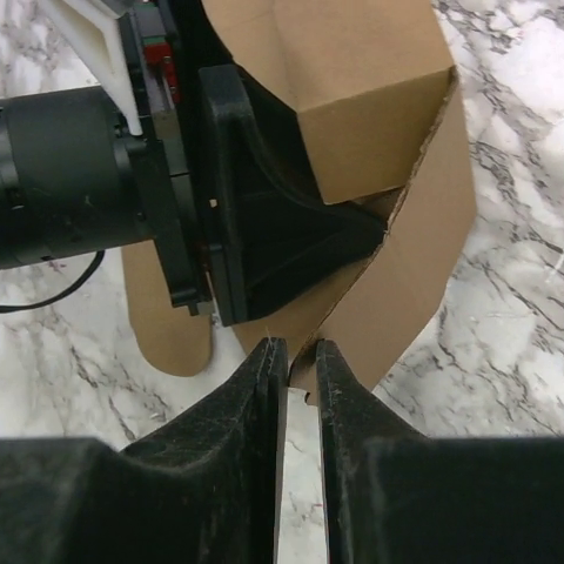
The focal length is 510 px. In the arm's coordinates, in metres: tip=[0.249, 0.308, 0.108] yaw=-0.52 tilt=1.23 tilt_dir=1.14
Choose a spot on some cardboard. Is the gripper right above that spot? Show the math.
Cardboard: pixel (348, 58)
Going straight down, the gripper lands at: (363, 391)
Offset right in the picture ~ 0.021 m (measured parallel to the ground, though from here the point appears left of the landing spot)
Offset up in the picture ~ 0.087 m
Picture right, in the arm's axes = (cos(yaw), sin(yaw)) = (cos(-0.52), sin(-0.52)) = (0.868, -0.497)
Picture up, in the arm's axes = (-sin(yaw), cos(yaw)) = (0.497, 0.868)
Move = offset right * picture right + offset up * picture up = 0.021 * (0.868, -0.497) + 0.087 * (0.497, 0.868) = (0.061, 0.065) m
Target = tip + move = (0.249, 0.308) + (0.061, 0.065) = (0.310, 0.373) m
Distance to move = sqrt(0.061**2 + 0.065**2) = 0.089 m
Lined up (within 0.02 m)? 0.089 >= 0.02, so no
